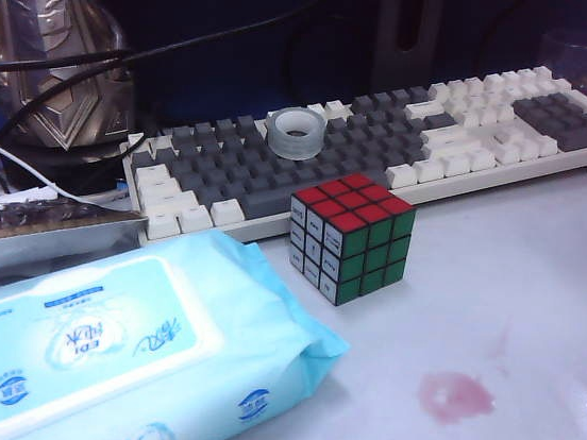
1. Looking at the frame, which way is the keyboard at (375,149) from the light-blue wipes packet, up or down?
up
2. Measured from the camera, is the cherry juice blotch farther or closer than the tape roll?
closer
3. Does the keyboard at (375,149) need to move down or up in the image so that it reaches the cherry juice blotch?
down
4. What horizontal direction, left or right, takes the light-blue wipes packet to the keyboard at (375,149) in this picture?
right
